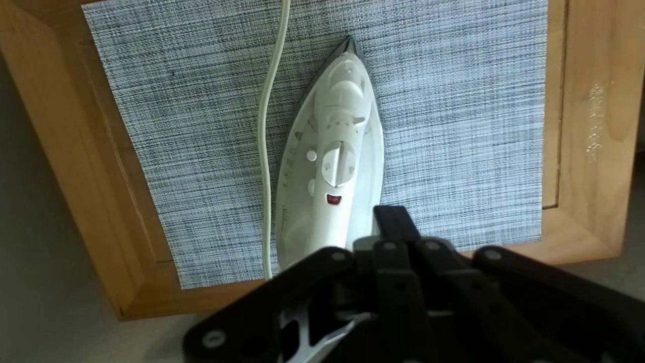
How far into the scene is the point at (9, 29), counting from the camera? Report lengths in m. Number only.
0.371
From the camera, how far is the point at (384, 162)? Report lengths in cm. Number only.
41.7
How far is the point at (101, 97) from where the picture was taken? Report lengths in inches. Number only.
15.5
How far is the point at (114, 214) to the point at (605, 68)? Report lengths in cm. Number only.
56.5
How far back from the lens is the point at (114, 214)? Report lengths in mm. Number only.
442
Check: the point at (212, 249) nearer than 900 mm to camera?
yes
